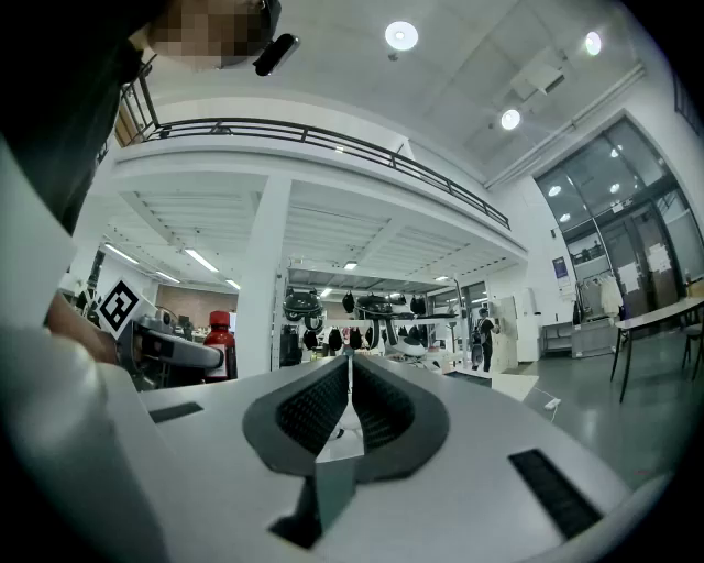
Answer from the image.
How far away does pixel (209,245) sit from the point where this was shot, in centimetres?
293 centimeters

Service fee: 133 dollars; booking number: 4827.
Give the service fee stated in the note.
The service fee is 133 dollars.

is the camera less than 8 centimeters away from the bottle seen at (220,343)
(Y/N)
N

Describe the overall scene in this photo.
A wide fisheye view shows a bright, high-ceilinged indoor workspace with a railed upper level and round ceiling lights. A gripper with dark textured fingers is in the foreground, with a person close by at the left. Racks of equipment, another person standing farther back, and tall glass doors on the right are also visible.

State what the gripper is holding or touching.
A thin, pale, pointed object

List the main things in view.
Gripper, red bottle, black-and-white square marker, equipment racks, railing, pillar, ceiling lights, glass doors, table, people

